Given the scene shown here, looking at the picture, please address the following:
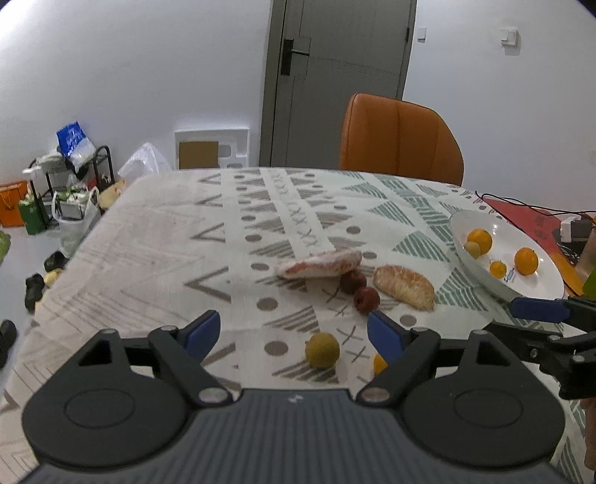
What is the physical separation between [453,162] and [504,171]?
0.345 m

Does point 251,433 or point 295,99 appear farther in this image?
point 295,99

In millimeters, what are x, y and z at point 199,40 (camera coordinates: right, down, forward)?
(-533, -1172, 1160)

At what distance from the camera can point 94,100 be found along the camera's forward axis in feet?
3.910

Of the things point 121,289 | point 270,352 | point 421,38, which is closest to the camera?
point 270,352

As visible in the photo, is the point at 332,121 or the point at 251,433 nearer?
the point at 251,433

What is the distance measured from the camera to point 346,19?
1.193 metres

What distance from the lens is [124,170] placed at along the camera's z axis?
131.5 cm

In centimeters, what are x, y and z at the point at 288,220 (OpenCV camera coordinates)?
(-0.8, -3.6, 34.7)

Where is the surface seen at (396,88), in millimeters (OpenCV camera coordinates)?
(661, -1042, 1492)

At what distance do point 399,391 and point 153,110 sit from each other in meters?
1.777

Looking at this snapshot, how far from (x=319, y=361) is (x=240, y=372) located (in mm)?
58

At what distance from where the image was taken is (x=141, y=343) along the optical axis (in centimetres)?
8.6

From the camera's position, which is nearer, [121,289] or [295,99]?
[121,289]

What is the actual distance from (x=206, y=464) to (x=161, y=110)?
1.761 meters

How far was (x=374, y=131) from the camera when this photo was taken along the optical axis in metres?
0.717

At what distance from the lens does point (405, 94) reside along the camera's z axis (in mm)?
1489

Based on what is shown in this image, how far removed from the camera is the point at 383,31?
4.111ft

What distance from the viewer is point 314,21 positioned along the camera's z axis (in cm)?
119.1

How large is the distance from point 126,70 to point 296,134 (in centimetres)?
115.5

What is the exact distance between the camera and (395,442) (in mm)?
43

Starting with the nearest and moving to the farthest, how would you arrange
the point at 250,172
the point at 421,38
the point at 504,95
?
1. the point at 250,172
2. the point at 504,95
3. the point at 421,38

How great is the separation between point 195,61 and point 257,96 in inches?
17.04
